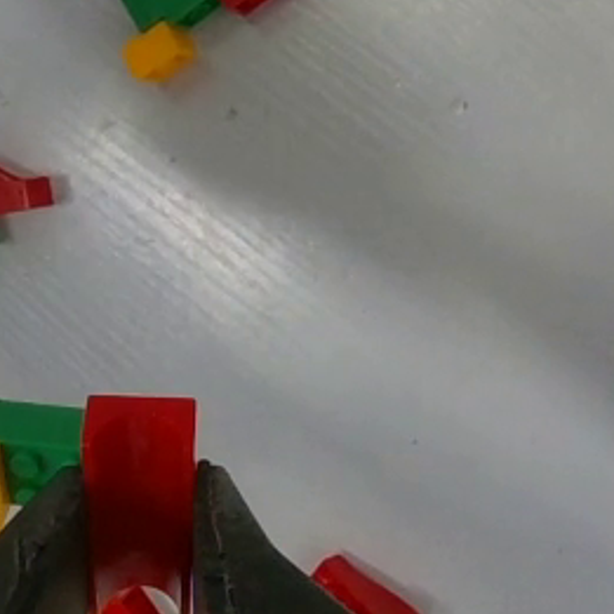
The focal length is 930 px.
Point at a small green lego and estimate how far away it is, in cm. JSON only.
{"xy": [38, 436], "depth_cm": 14.7}
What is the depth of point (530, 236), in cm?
24.8
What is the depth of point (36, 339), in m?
0.31
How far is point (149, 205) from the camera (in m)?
0.28
